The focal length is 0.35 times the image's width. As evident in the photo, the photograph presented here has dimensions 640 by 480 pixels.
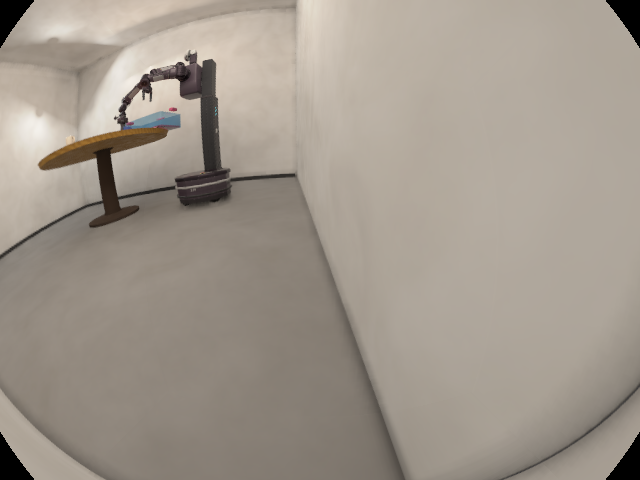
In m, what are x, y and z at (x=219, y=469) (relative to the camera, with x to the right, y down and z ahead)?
(-0.156, 0.357, 0.191)

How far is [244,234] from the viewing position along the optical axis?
1066 mm

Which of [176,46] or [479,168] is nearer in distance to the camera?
[479,168]

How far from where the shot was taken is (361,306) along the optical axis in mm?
423

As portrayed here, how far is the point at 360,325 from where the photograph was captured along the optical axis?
1.423ft

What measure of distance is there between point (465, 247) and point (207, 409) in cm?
46.5

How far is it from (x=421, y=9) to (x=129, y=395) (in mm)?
754

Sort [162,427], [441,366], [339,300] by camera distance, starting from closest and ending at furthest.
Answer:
[441,366] → [162,427] → [339,300]

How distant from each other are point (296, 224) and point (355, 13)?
1.002 meters

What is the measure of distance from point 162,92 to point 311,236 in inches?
123.85

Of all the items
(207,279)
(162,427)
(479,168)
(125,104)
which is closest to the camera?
(479,168)

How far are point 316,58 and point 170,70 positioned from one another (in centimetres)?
130.0

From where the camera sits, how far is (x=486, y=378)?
10.8cm

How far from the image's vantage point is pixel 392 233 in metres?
0.272

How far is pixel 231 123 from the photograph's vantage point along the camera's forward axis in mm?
2497

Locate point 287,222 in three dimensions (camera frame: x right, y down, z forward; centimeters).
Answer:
(-17.7, -9.6, 121.6)

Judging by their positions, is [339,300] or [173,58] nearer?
[339,300]

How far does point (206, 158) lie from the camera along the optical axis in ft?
5.337

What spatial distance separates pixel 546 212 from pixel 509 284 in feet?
0.163

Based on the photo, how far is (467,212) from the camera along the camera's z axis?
0.138 m

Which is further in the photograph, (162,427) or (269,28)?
(269,28)

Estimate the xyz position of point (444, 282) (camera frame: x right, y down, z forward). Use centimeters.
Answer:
(10.7, 3.7, 17.1)

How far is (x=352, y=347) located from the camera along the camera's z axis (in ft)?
1.494
